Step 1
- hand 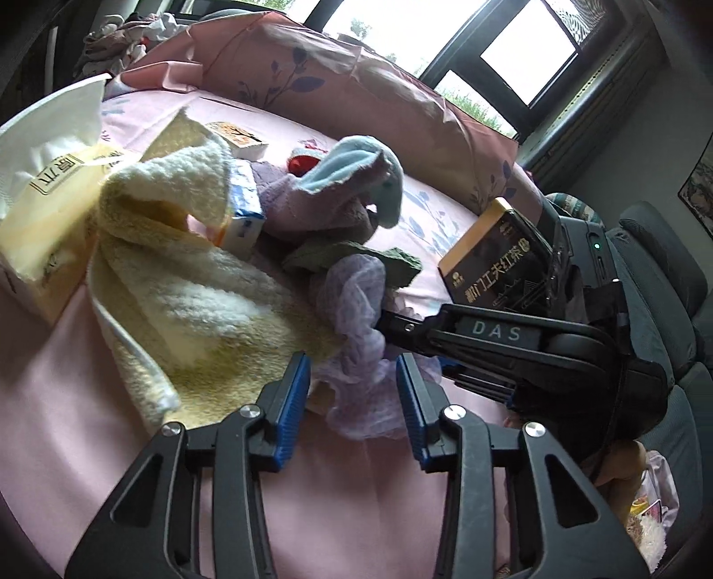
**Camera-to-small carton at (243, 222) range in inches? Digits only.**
5.8

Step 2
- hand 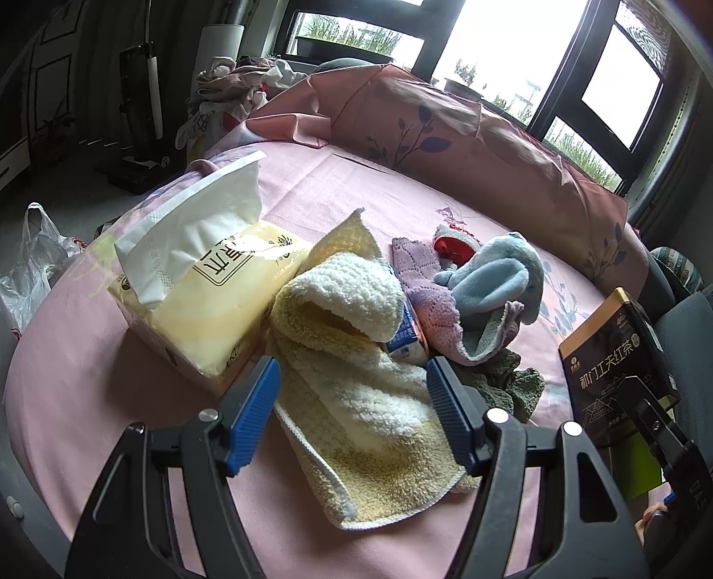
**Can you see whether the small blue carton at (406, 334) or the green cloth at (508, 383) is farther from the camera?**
green cloth

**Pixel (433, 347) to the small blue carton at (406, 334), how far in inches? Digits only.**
1.8

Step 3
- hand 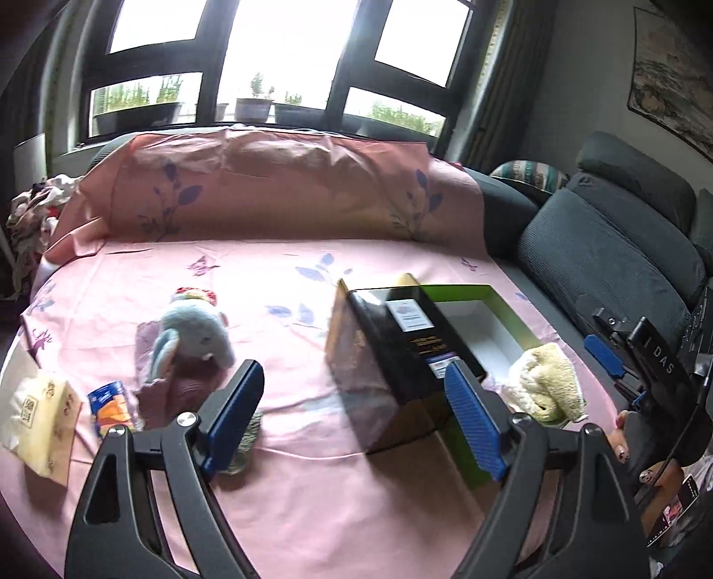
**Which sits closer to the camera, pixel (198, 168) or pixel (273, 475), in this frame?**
pixel (273, 475)

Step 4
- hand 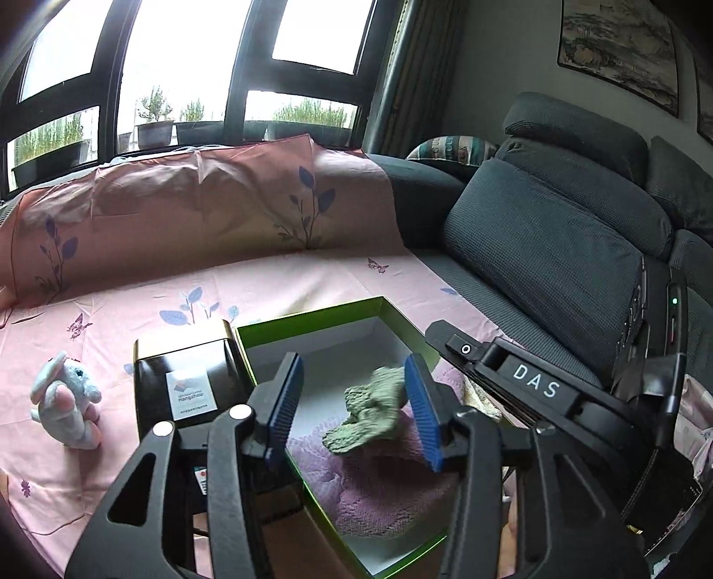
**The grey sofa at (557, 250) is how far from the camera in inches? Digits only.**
21.6

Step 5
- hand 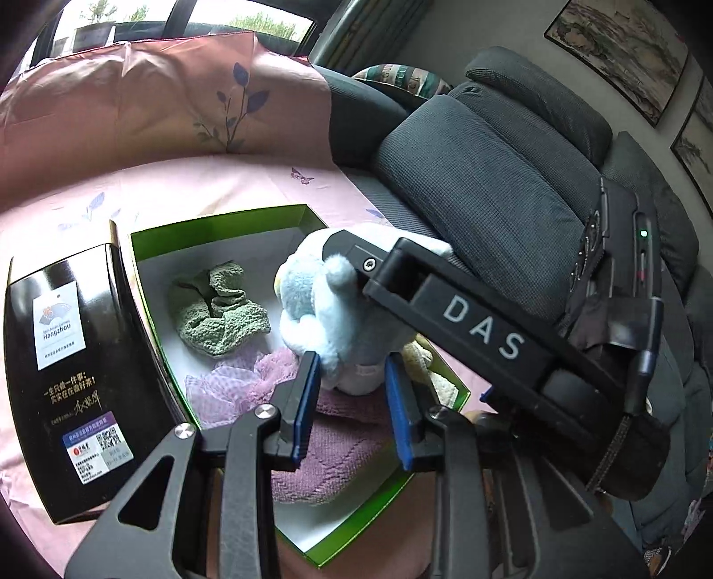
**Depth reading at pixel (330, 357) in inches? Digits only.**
4.5

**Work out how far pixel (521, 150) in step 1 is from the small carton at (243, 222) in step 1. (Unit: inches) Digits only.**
63.8

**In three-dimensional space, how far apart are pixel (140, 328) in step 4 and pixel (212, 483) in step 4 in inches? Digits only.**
15.0

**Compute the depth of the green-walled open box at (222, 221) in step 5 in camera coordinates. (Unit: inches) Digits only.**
9.1

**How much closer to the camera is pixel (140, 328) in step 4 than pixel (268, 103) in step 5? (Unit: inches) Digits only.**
4.5

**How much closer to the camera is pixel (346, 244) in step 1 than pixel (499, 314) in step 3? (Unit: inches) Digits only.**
9.9

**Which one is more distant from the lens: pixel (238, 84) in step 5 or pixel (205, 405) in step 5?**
pixel (238, 84) in step 5

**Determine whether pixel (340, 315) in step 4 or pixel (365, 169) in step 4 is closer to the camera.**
pixel (340, 315) in step 4

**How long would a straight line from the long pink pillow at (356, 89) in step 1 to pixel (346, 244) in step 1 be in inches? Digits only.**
18.5

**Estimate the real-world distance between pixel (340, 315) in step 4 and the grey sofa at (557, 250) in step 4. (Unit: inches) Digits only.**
22.8

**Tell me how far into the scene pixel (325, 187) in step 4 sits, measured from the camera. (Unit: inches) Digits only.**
22.3

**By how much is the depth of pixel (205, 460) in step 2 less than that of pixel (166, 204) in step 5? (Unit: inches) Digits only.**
9.1

